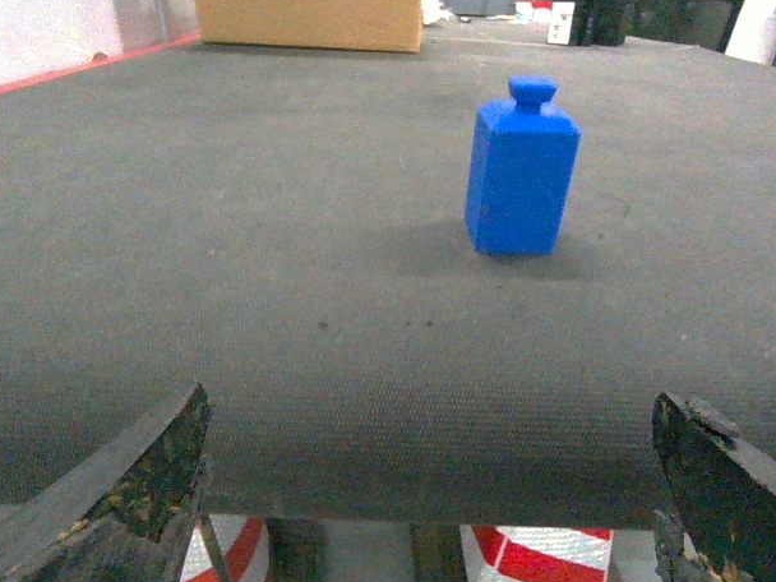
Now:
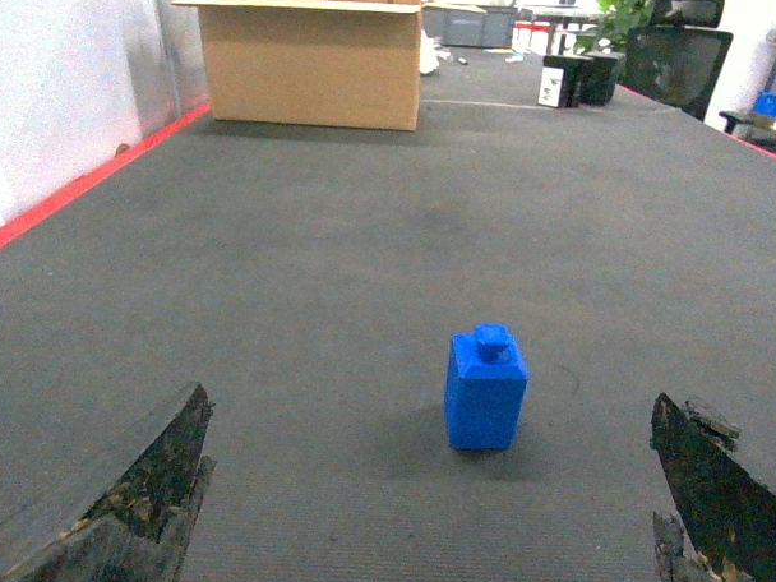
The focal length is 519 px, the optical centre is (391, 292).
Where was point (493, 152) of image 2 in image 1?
[503, 66]
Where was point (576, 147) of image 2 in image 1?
[592, 66]
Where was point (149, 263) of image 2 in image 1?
[116, 121]
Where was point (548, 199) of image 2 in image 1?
[567, 93]
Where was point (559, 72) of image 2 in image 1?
[570, 5]
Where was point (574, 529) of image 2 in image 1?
[647, 320]
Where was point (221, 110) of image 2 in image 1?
[210, 32]
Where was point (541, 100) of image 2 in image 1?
[551, 38]
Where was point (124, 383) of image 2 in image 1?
[67, 198]
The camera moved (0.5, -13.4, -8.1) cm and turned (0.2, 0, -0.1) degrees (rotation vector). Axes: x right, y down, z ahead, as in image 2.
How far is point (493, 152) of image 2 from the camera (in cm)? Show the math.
Match in image 1: (503, 66)
Lens distortion: small
Corrected for the turn = (503, 66) rotated by (-0.2, 0, 0.1) degrees = (503, 68)
Shift in y = 68 - 152 = -84 px
Pixels from centre = 68 - 292 = -224 px
Depth = (focal length · move down - pixels from centre · move ahead) / shift = (519 · (-13.4) - (-224) · (-8.1)) / (-84) = (-6954.6 - 1814.4) / (-84) = -8769 / (-84) = 104.4 cm
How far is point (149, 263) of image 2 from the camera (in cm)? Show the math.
Match in image 1: (116, 121)
Lens distortion: small
Corrected for the turn = (116, 121) rotated by (-0.2, 0, 0.1) degrees = (117, 123)
Shift in y = 123 - 263 = -140 px
Pixels from centre = 123 - 292 = -169 px
Depth = (focal length · move down - pixels from centre · move ahead) / shift = (519 · (-13.4) - (-169) · (-8.1)) / (-140) = (-6954.6 - 1368.9) / (-140) = -8323.5 / (-140) = 59.5 cm
